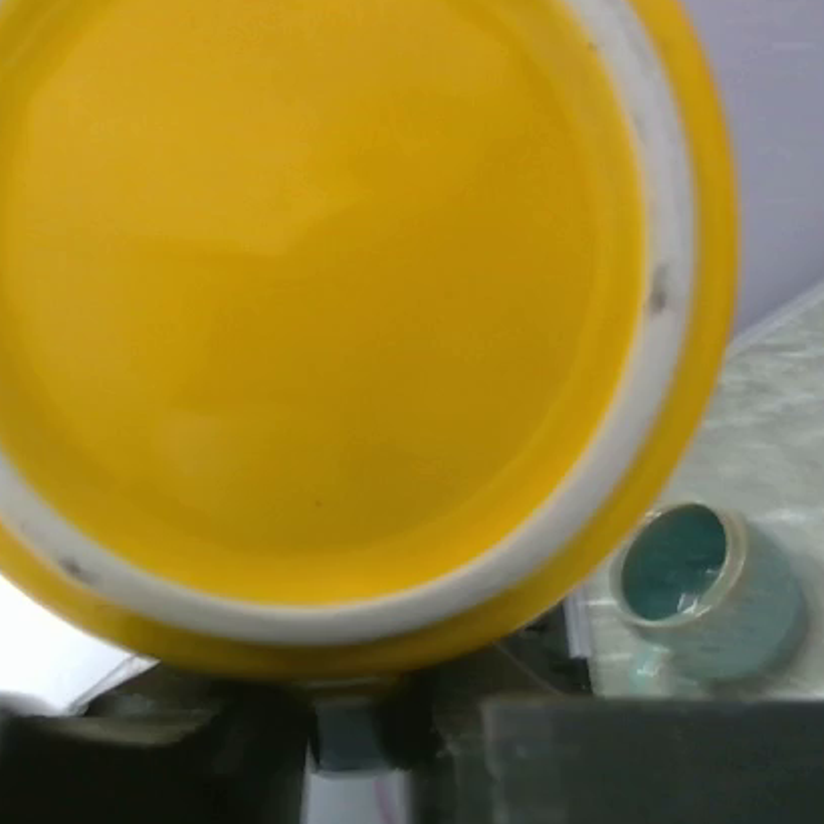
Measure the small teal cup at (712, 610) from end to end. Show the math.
Real size ≈ 11.2 cm
Endpoints: (684, 504), (731, 679)
Apparent size = √((731 − 684)² + (679 − 504)²) = 181 px
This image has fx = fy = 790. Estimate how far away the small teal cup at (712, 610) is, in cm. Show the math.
Distance = focal length × real size / apparent size = 790 × 11.2 / 181 = 48.9 cm
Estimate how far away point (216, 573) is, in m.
0.08
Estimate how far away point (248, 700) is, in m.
0.08
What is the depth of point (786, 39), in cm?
56.4
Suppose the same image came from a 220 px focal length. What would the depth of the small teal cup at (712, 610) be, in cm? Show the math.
Distance = focal length × real size / apparent size = 220 × 11.2 / 181 = 13.6 cm
